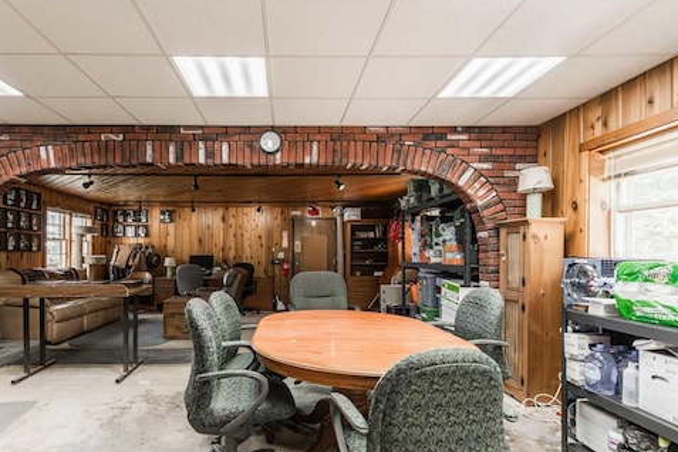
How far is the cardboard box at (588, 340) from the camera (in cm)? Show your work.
Edges: (563, 343), (610, 344)
True size ≈ 28.1 cm
Size in the image = sqrt((610 - 563)^2 + (344 - 343)^2) = 47 px
Focal length ≈ 410 px
Distance from the camera = focal length * true size / size in the image = 410 * 28.1 / 47 = 245.1 cm
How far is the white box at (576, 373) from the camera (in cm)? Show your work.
Edges: (577, 358), (577, 385)
True size ≈ 16.3 cm
Size in the image = 385 - 358 = 27 px
Distance from the camera = focal length * true size / size in the image = 410 * 16.3 / 27 = 247.5 cm
